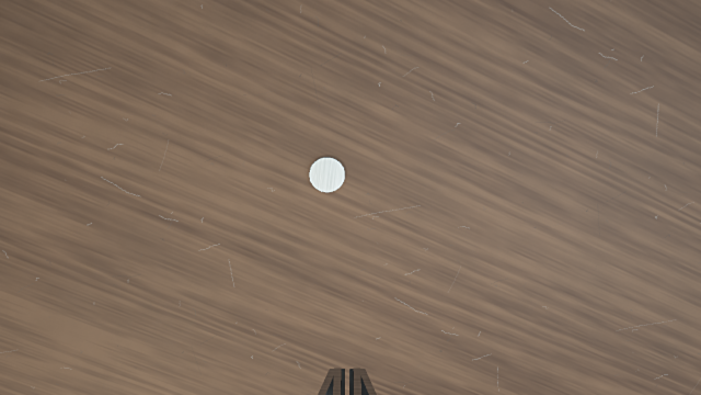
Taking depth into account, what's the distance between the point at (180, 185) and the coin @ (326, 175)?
Roughly 4.0 inches in a straight line.

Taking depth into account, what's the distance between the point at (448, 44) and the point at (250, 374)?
Roughly 11.1 inches in a straight line.

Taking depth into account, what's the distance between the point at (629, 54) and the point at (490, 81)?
Roughly 3.7 inches in a straight line.

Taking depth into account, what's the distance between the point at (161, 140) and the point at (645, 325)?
Roughly 15.1 inches in a straight line.

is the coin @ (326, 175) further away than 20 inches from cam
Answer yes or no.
no

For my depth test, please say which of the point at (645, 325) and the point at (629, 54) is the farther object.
The point at (645, 325) is more distant.

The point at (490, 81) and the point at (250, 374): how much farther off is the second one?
Just about 2.1 inches.

